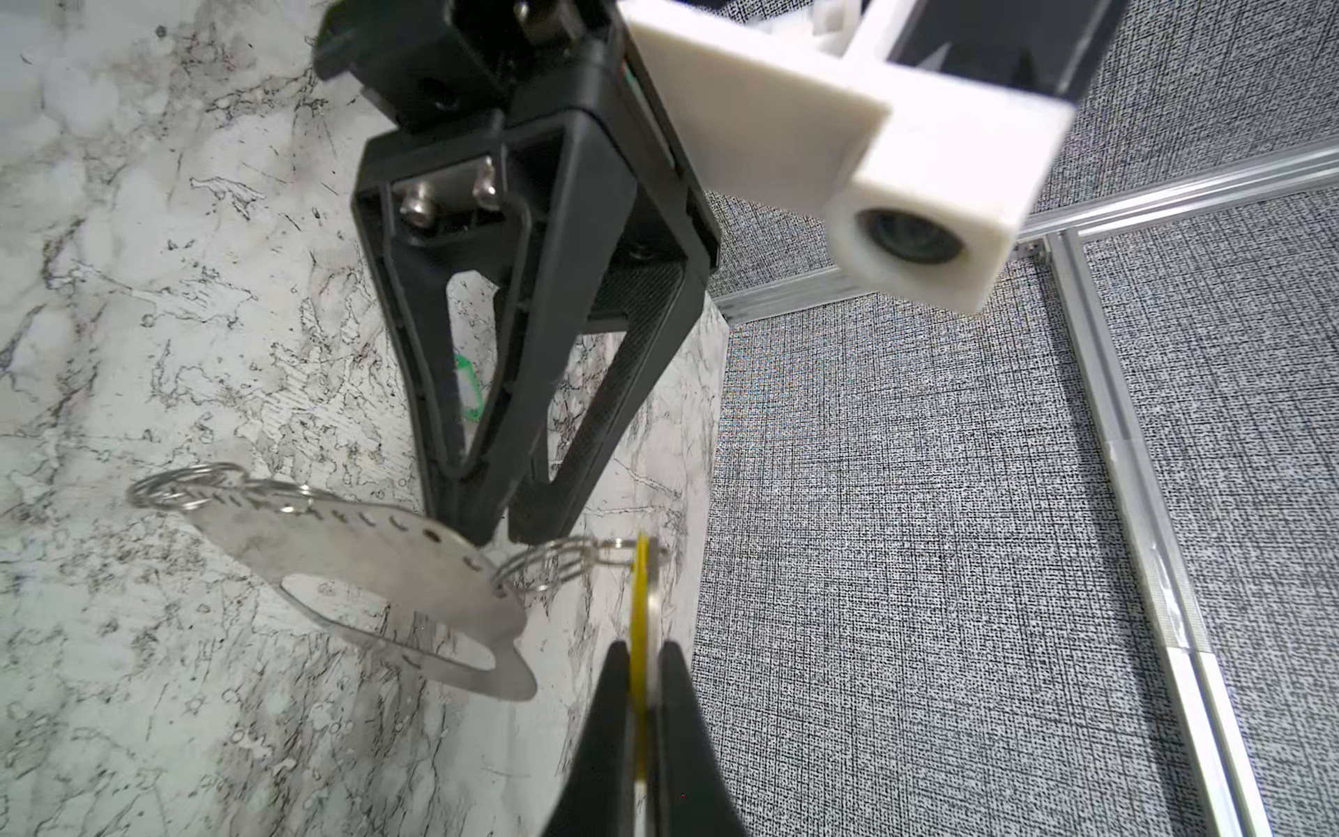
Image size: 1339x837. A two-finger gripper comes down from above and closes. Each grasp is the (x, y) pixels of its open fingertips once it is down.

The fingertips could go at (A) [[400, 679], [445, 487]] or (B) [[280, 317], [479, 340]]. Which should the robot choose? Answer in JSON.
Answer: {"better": "A", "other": "misses"}

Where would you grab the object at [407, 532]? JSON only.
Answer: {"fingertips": [[331, 607], [498, 529]]}

